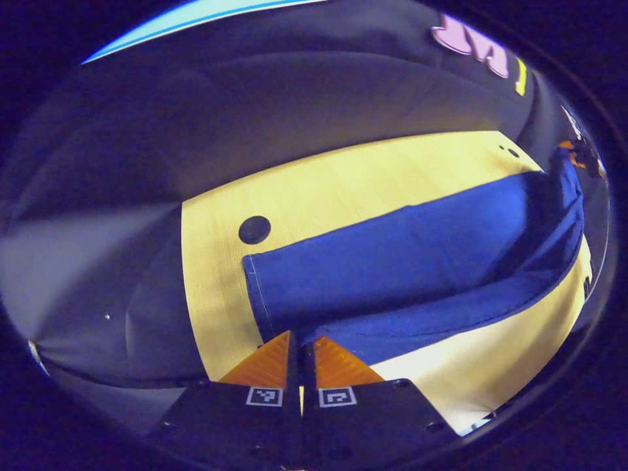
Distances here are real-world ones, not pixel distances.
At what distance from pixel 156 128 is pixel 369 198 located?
0.354 metres

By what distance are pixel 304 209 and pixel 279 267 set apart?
11.4 cm

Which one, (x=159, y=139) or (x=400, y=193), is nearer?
(x=159, y=139)

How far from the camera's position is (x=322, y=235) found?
0.309 m

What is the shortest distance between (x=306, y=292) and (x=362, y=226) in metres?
0.137

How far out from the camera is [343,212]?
0.325 metres

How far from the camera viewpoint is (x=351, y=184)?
13.83 inches

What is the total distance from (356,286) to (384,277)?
0.041 m

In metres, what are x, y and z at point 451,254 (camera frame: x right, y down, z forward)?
(0.214, 0.031, 0.274)

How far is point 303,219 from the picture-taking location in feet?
1.071

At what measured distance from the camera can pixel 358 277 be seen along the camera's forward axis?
10.78 inches

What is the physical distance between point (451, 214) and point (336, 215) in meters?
0.202

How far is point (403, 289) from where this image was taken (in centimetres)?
25.8

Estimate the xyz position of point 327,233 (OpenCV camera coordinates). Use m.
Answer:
(0.020, -0.003, 0.309)

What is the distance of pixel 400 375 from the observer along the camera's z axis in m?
0.195

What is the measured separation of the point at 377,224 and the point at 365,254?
0.190 ft

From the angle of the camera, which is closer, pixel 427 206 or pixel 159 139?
pixel 159 139

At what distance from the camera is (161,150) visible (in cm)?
23.6

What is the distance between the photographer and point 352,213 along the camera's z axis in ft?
1.060

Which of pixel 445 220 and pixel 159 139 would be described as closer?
pixel 159 139

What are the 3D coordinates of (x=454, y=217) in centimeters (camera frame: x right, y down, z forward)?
(24.0, -3.6, 29.9)
